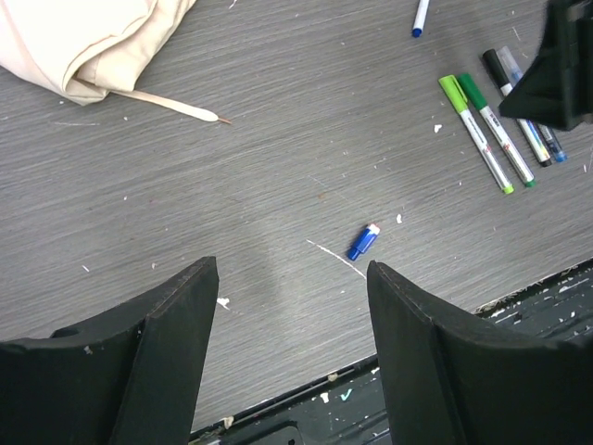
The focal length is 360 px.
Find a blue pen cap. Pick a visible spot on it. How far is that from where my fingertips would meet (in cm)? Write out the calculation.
Where the fingertips would meet: at (291, 265), depth ≈ 14.9 cm
Blue pen cap: at (369, 234), depth ≈ 34.5 cm
Ahead = object depth − fingertip depth = 34.5 − 14.9 = 19.6 cm
Right of the fingertips ≈ 7.1 cm
Down from the fingertips ≈ -0.7 cm
Distance = √(ahead² + right² + down²) = √(19.6² + 7.1² + (-0.7)²) = 20.9 cm
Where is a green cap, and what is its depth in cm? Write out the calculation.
Pixel: (468, 85)
Edge pixels: (461, 74), (482, 108)
Apparent span = √((482 − 461)² + (108 − 74)²) = 40 px
Actual span ≈ 4.2 cm
Depth = focal length × actual span / apparent span = 360 × 4.2 / 40 = 37.8 cm
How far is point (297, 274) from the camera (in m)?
0.344
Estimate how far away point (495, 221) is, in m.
0.383
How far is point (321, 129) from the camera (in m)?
0.358
